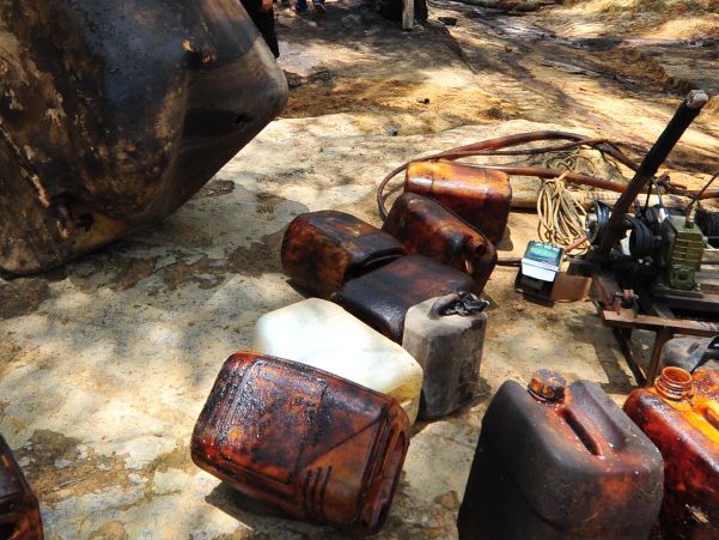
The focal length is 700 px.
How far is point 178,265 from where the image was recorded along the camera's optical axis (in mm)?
3565

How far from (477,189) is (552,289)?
70 cm

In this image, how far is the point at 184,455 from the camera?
245cm

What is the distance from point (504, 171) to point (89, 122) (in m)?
2.61

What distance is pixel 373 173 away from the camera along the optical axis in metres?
4.83

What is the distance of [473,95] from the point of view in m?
7.02

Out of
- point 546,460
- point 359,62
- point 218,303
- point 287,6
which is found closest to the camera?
point 546,460

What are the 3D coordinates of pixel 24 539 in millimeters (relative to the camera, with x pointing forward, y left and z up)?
(1902, 922, -736)

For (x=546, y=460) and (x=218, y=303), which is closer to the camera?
(x=546, y=460)

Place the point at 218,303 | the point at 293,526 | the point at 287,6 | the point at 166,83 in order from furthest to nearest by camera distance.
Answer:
1. the point at 287,6
2. the point at 218,303
3. the point at 166,83
4. the point at 293,526

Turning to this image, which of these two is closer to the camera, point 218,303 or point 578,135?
point 218,303

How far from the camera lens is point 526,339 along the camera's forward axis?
11.0 feet

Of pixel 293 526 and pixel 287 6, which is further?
pixel 287 6

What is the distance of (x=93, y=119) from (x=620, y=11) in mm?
12099

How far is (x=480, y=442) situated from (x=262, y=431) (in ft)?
2.04

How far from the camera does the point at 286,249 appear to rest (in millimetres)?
3392

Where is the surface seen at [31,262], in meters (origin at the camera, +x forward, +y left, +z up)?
(3.28, 1.61, 0.03)

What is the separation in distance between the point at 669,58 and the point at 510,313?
8022 mm

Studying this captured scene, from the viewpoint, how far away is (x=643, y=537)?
1.95m

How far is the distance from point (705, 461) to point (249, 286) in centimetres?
206

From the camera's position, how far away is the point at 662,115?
24.6 feet

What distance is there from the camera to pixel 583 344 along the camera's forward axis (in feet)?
11.2

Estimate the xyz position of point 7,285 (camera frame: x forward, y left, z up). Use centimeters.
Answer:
(326, 172, -8)
